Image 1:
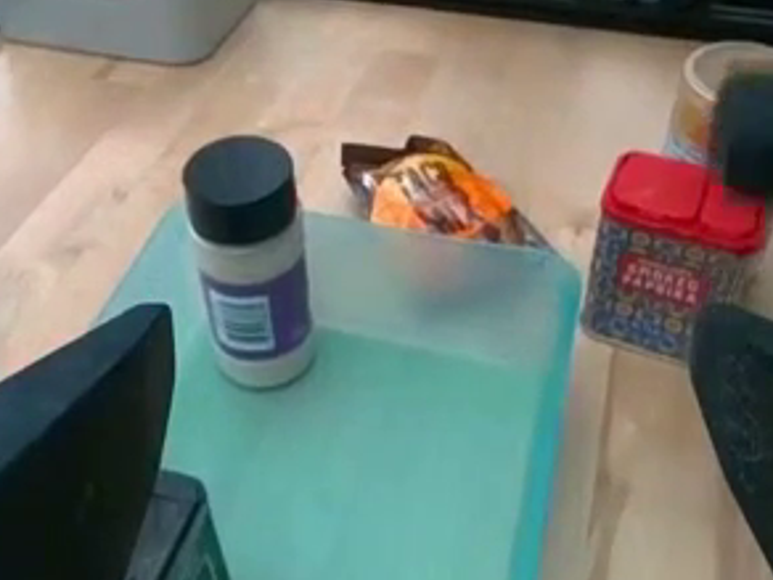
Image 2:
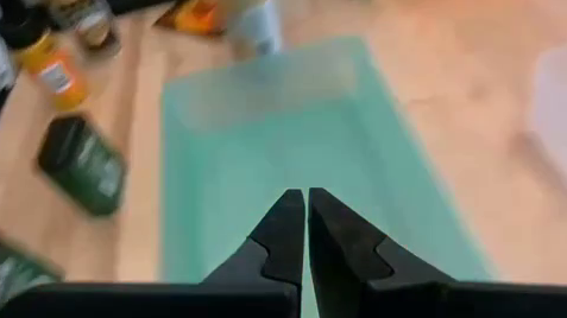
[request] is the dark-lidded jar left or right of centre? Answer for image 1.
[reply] Left
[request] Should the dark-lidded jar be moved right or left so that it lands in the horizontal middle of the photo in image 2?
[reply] Right
